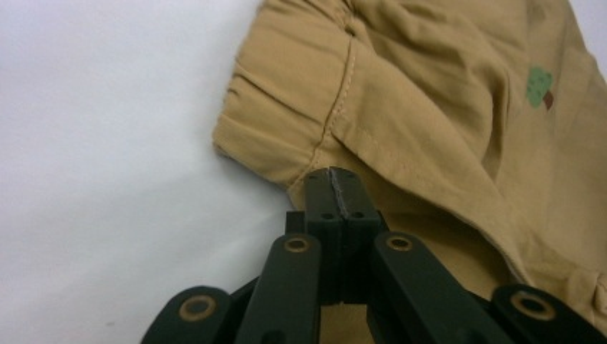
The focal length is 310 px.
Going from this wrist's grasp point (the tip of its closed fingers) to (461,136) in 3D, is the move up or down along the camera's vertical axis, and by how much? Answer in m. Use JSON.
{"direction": "up", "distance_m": 0.019}

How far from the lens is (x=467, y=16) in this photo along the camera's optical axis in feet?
0.422

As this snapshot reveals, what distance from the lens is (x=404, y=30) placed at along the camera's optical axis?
0.365 feet

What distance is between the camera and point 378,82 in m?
0.098

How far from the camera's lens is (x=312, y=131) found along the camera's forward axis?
9.6cm

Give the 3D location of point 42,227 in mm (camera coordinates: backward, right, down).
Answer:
(-94, -79, 17)

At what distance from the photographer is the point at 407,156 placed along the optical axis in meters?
0.095

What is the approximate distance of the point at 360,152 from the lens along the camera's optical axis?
0.096 metres

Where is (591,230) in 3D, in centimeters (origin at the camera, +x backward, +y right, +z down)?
(-19.7, 18.5, 3.7)

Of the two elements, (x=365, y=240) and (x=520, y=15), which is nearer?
(x=365, y=240)

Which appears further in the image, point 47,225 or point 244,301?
point 47,225

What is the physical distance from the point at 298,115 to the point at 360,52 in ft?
0.097

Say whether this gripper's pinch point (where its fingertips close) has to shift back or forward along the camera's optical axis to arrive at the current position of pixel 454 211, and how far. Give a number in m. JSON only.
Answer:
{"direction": "back", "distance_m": 0.023}

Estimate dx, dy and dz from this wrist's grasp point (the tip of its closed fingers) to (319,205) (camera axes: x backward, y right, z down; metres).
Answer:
(0.031, -0.005, 0.001)

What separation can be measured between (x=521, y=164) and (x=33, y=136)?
0.691 ft

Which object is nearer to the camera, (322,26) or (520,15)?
(322,26)

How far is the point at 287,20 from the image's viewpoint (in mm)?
101

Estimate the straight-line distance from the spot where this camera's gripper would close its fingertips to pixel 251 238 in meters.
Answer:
0.034

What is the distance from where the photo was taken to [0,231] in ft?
0.295

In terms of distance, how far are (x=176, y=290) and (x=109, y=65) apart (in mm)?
84

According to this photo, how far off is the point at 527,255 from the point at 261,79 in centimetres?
14.3

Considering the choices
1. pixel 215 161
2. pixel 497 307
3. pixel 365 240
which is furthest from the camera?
pixel 215 161

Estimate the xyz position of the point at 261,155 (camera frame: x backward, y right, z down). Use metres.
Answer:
(-0.094, -0.013, -0.005)

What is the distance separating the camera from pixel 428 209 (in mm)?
106

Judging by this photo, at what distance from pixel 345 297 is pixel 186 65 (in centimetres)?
10.4

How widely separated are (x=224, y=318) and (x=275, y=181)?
0.192 feet

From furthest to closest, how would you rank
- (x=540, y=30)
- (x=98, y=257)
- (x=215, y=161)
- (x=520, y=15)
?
(x=540, y=30)
(x=520, y=15)
(x=215, y=161)
(x=98, y=257)
